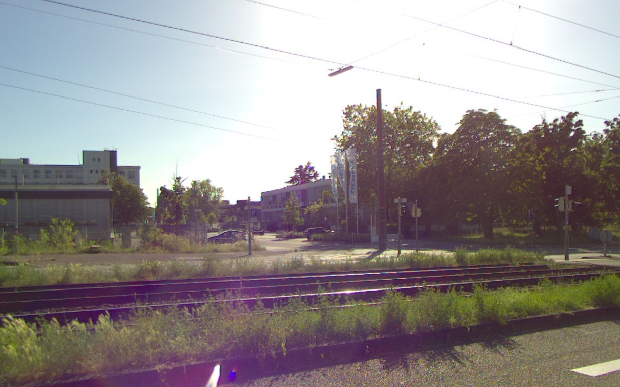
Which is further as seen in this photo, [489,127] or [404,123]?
[404,123]

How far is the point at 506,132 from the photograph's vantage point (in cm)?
4908

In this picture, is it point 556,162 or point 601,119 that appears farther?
point 601,119

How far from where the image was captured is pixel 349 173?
56775 mm

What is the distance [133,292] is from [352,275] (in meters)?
6.68

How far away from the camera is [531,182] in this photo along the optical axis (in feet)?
157

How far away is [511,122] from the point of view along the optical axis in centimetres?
5080

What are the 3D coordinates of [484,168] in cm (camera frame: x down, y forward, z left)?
(-219, 4736, -1616)

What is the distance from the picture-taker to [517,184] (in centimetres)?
4816

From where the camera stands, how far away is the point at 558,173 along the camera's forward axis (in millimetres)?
49939

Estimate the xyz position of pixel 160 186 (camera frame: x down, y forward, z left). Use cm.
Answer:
(-41, 3305, 1010)

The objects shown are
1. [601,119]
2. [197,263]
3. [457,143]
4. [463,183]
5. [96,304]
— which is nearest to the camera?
[96,304]

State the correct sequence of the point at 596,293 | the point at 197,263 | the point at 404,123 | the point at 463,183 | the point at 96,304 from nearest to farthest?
the point at 96,304 < the point at 596,293 < the point at 197,263 < the point at 463,183 < the point at 404,123

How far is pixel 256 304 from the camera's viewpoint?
353 inches

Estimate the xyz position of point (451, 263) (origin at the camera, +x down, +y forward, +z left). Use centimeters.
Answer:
(241, 1791, -502)

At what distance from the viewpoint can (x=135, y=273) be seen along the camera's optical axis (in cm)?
1196

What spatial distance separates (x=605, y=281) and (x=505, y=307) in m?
2.66

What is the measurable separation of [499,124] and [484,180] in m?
8.12

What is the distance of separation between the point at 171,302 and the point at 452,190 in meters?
42.4

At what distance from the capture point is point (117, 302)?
8414 mm

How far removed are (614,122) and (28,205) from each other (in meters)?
59.8

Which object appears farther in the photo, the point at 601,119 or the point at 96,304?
the point at 601,119

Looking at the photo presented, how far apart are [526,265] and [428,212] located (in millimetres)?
42514
